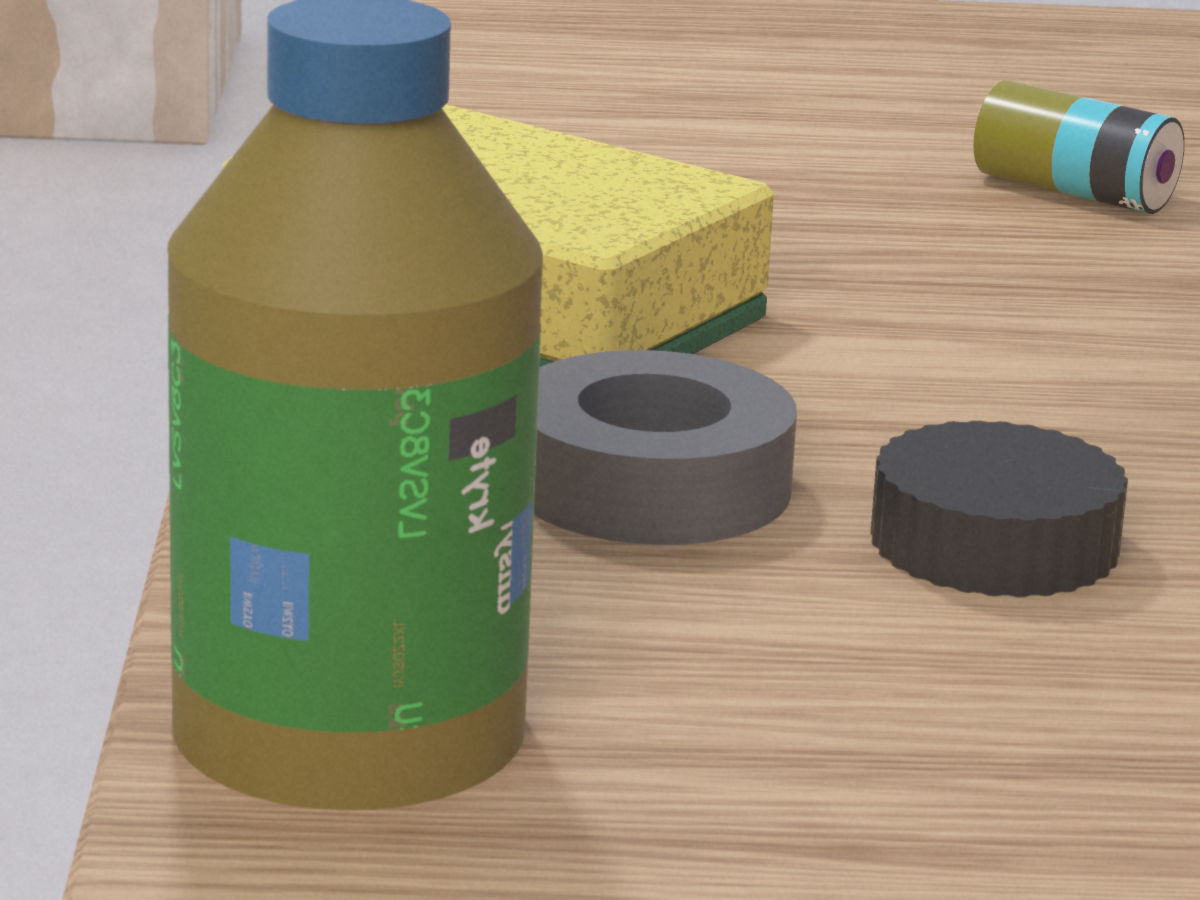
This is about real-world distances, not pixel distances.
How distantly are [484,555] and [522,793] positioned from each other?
0.147 feet

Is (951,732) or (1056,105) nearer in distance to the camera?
(951,732)

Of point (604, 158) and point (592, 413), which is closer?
point (592, 413)

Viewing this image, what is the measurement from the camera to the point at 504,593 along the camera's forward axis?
1.854 feet

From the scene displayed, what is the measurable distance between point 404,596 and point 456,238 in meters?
0.061

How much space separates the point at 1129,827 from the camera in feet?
1.871

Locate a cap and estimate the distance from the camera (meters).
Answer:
[998,508], 0.652 meters

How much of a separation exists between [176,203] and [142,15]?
21.0 cm

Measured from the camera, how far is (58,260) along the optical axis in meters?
2.765

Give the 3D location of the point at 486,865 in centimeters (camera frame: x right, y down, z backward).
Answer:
(-1.9, 6.9, -54.9)

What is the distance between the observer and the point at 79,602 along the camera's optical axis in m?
2.170

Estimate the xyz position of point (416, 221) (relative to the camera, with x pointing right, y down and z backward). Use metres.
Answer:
(-0.030, -0.037, -0.535)

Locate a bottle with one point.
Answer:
(352,432)

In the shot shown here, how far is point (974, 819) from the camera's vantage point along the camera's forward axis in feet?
1.872

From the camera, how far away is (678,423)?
70.7cm

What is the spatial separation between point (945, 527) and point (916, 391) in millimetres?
105

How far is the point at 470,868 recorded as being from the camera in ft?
1.799

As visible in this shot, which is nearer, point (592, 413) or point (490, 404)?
point (490, 404)

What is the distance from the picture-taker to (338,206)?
1.748 ft
